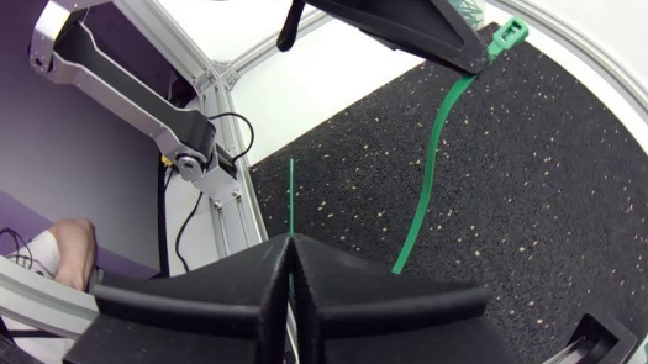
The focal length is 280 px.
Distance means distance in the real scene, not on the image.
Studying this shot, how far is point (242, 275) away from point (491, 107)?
0.432m

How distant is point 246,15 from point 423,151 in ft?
1.871

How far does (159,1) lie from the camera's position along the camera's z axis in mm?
494

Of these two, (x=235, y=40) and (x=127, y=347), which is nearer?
(x=127, y=347)

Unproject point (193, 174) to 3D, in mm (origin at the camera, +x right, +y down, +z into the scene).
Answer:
(-192, -9, 382)

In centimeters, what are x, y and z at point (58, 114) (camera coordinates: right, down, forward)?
(-150.4, -36.9, 102.7)

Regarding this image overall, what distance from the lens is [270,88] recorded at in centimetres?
61.8

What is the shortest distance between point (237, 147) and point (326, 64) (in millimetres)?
267

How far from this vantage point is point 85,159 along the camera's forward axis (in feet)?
3.832

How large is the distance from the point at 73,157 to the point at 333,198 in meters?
1.543

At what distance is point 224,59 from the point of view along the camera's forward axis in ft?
2.263

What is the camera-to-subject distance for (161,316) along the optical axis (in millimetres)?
36

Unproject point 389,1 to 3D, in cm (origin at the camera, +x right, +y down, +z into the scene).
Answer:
(3.0, -7.5, 9.8)

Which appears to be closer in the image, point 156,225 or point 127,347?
point 127,347

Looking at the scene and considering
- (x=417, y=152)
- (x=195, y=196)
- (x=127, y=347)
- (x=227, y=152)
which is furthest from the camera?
(x=195, y=196)

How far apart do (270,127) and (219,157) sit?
0.150 metres

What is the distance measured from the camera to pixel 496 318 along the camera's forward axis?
24.2cm

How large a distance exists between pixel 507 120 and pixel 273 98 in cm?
47.0

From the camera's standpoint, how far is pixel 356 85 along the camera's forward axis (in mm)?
509

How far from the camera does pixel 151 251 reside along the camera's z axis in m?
1.432

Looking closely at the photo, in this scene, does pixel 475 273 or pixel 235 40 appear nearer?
pixel 475 273

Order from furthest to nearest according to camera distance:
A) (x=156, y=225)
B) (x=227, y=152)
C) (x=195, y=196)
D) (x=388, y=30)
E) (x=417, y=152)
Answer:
(x=156, y=225) → (x=195, y=196) → (x=227, y=152) → (x=417, y=152) → (x=388, y=30)

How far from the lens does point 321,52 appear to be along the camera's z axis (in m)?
0.611
